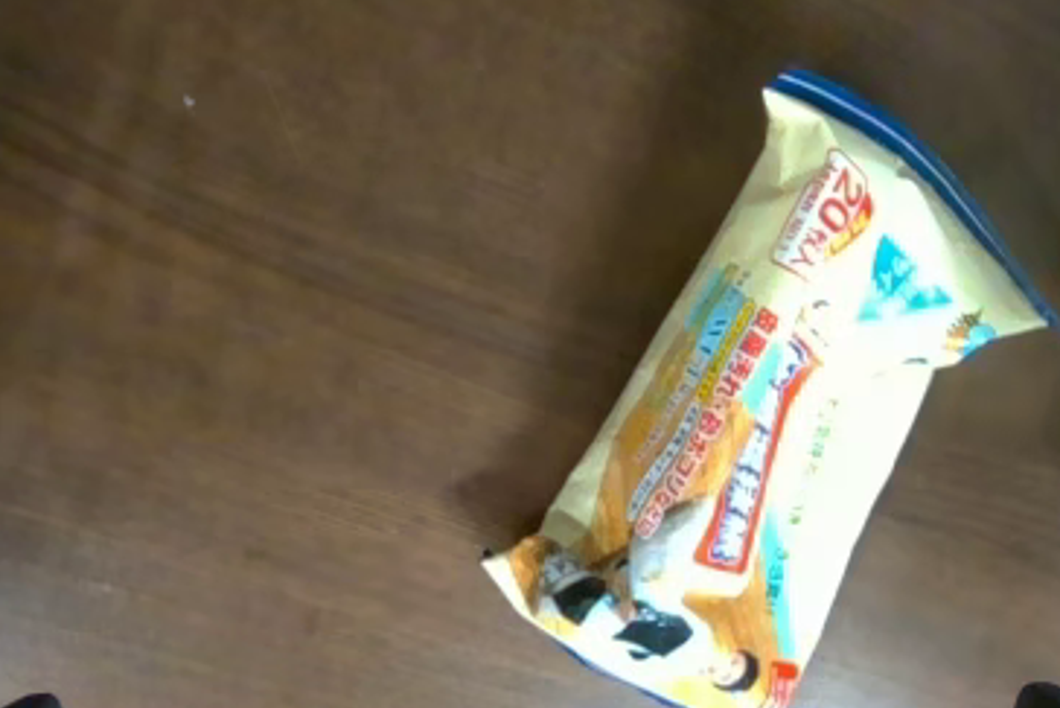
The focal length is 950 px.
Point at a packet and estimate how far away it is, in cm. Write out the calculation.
Location: (857, 281)
Endpoints: (626, 679), (937, 159)
Size in the image = sqrt((937 - 626)^2 + (679 - 159)^2) = 606 px
Physical size ≈ 19.7 cm
Depth = focal length * physical size / size in the image = 950 * 19.7 / 606 = 30.9 cm
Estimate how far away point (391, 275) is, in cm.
32.3
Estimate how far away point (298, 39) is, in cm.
30.6
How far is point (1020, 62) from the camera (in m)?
0.348
